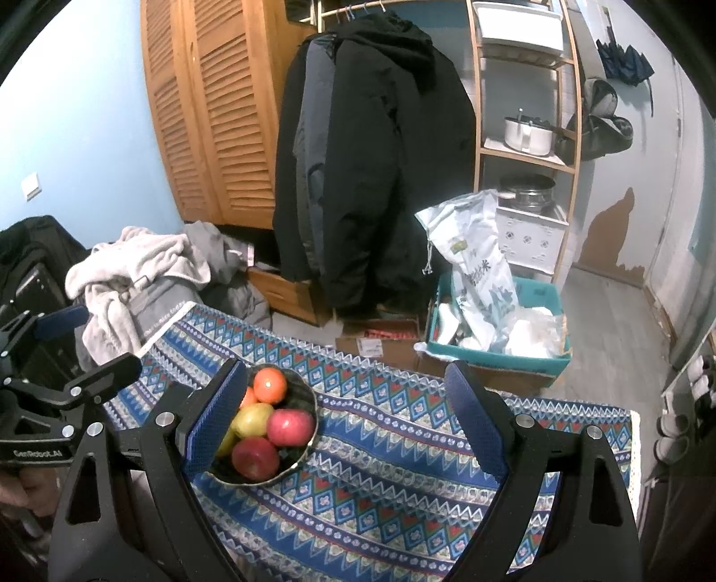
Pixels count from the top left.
Query: Estimate how far the point at 488,122 lies from the point at 231,487 in the physical scene. [millimeters] Leave out the unit.
Result: 1206
Query: How far away does the point at 186,167 sit from the point where this was shot (millimeters)? Leave out the unit.
Result: 928
Query: Camera distance of the point at 436,179 (millimeters)? Leave out the unit.
Result: 573
Query: Answer this for the image: the point at 499,416 closer to the camera than the point at 488,122?
Result: Yes.
Query: Please tell me the depth of the point at 395,431 as seen from the camera. [millimeters] Leave out the unit.
Result: 400
Query: What's the camera's distance to the point at 237,211 (millimeters)? Leave out the unit.
Result: 933
